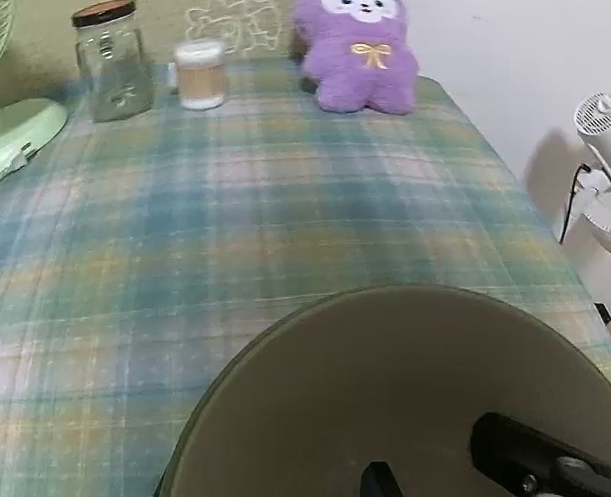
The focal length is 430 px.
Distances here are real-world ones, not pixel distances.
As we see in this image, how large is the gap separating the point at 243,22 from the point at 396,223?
38.0 cm

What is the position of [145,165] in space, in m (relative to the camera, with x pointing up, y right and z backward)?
(0.086, -0.151, -0.391)

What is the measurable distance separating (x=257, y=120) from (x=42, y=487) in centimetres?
40.1

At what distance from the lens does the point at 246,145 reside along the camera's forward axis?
0.418 metres

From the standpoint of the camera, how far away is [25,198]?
0.358m

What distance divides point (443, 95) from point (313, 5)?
0.222 m

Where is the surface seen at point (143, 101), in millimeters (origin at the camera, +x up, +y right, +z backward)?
(184, -186, -468)

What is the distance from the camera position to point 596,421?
0.096 metres

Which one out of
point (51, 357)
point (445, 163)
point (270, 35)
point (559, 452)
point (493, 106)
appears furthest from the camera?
point (493, 106)

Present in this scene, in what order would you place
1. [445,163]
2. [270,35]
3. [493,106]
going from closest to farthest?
[445,163], [270,35], [493,106]

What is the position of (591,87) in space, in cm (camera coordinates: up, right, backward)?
(33.7, 52.4, -63.1)

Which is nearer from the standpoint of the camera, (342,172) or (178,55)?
(342,172)

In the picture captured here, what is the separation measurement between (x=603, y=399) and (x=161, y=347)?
0.236 meters

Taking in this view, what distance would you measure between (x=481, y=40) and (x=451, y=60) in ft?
0.204

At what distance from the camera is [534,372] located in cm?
10.9

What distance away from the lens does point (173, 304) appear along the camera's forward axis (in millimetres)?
274

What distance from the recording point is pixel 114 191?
0.362 meters

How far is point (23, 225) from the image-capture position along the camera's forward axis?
1.080ft

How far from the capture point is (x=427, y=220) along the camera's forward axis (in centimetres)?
35.7

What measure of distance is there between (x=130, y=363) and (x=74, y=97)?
1.480 feet

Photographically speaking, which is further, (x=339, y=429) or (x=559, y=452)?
(x=339, y=429)

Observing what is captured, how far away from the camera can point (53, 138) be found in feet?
1.446

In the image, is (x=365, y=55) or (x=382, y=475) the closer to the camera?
(x=382, y=475)
